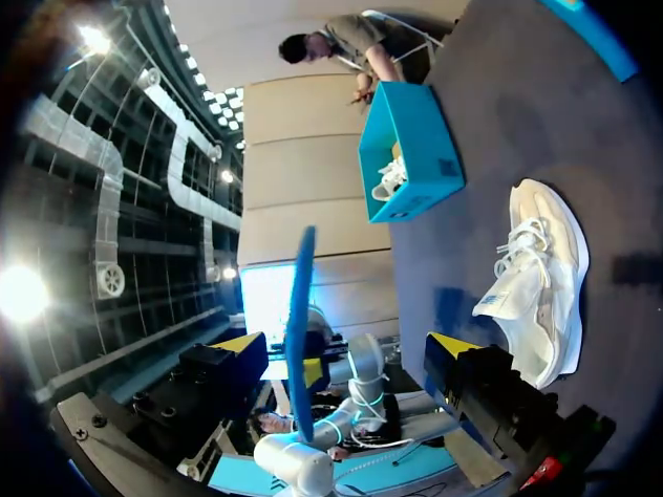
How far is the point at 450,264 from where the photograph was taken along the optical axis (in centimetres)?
50.1

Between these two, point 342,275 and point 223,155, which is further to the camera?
point 223,155

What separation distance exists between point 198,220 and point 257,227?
4.707m

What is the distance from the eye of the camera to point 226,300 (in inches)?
247.04

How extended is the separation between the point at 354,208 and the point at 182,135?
503.8cm

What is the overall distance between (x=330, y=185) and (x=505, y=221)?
211.9 centimetres

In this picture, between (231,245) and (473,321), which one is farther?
(231,245)

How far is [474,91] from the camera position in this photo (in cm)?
28.3

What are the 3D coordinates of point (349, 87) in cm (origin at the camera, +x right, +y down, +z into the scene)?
(18.3, -194.7, 214.4)

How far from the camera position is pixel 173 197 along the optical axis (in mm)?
4205

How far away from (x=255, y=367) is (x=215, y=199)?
7.382 meters

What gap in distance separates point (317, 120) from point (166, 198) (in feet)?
13.936

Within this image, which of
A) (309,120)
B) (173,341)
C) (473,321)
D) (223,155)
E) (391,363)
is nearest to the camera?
(473,321)

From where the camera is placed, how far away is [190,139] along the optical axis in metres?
4.504

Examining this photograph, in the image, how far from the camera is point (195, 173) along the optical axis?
201.29 inches

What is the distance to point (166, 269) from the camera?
4.219 metres

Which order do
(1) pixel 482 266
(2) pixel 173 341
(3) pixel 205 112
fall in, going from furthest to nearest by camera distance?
(3) pixel 205 112
(2) pixel 173 341
(1) pixel 482 266

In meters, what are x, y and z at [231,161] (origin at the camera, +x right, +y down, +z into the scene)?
(-3.167, -2.712, 6.051)

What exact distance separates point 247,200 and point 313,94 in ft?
4.803

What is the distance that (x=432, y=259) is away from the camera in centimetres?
59.6

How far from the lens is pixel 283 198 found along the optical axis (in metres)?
2.277

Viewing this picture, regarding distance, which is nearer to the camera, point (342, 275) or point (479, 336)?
point (479, 336)

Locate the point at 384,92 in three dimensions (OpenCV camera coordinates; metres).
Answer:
(0.117, -0.369, 0.415)
